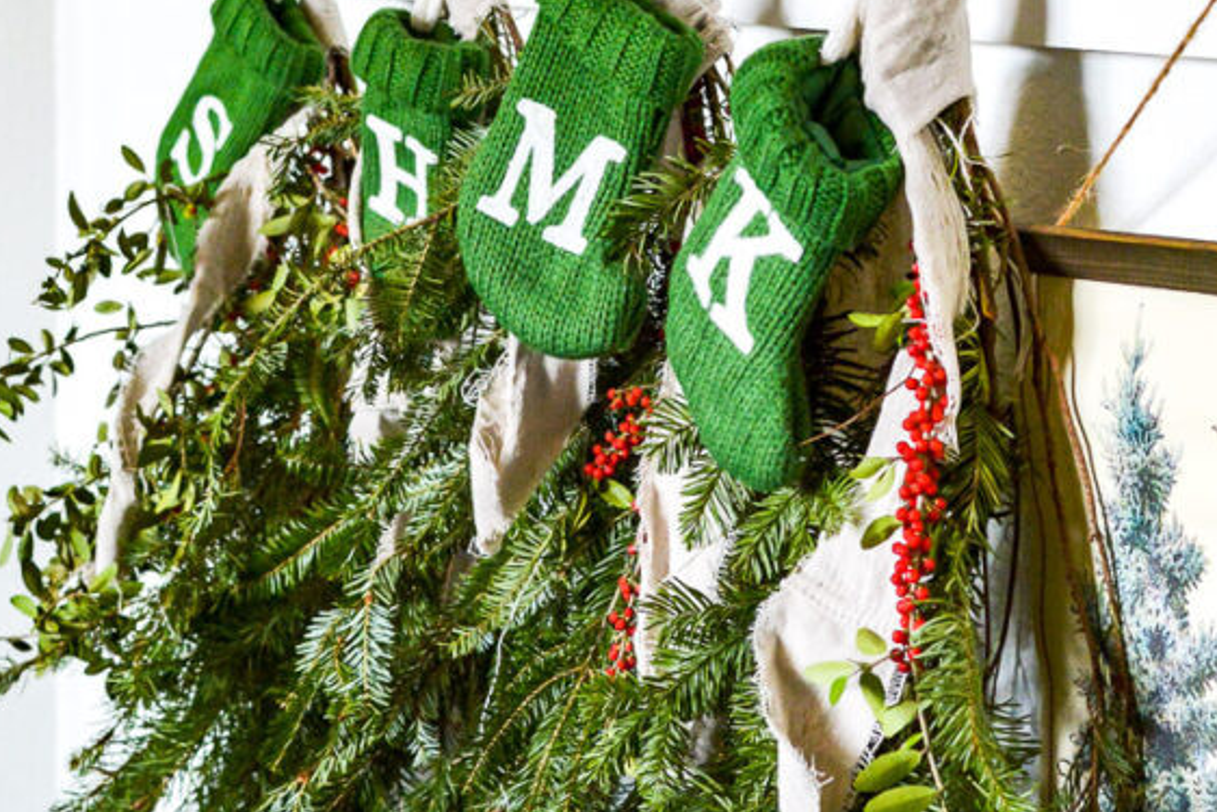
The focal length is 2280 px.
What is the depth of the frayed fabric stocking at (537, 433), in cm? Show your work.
Opposite edges: (576, 359), (480, 554)
True size ≈ 10.3 cm
Size in the image = √((576 − 480)² + (554 − 359)²) = 217 px
Distance from the camera = focal length × true size ÷ size in the image = 2280 × 10.3 ÷ 217 = 108.2 cm
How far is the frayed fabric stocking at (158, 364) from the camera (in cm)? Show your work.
Opposite edges: (304, 112), (94, 560)
True size ≈ 29.4 cm
Size in the image = √((304 − 94)² + (560 − 112)²) = 495 px
Distance from the camera = focal length × true size ÷ size in the image = 2280 × 29.4 ÷ 495 = 135.4 cm
